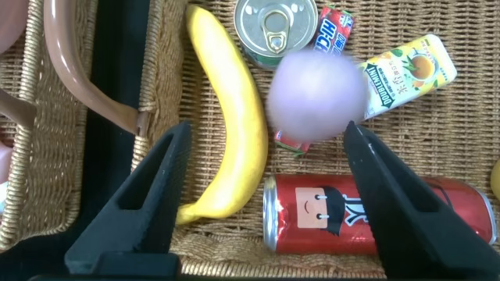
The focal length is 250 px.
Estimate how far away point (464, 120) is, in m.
0.228
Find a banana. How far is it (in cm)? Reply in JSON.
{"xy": [230, 116], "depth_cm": 19.8}
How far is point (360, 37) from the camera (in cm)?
23.3
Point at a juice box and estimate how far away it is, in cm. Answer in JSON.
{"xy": [406, 73], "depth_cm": 18.6}
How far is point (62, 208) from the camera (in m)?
0.209
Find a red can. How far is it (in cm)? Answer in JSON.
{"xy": [344, 236], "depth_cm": 16.6}
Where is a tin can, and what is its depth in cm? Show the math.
Position in the image: (276, 26)
Edges: (238, 34), (313, 34)
Size in the image = 313 − 238 = 75 px
Physical size ≈ 5.3 cm
Depth = focal length × physical size ÷ size in the image = 250 × 5.3 ÷ 75 = 17.7 cm
